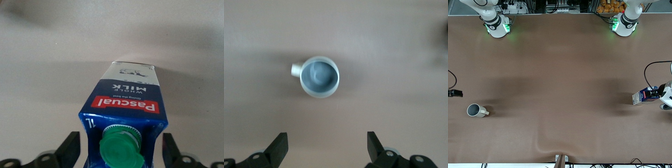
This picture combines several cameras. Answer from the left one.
Q1. Do you know how far the fingertips are from the milk at column 124, row 117?
[A] 8 centimetres
[B] 16 centimetres
[C] 4 centimetres
[D] 2 centimetres
A1. [C] 4 centimetres

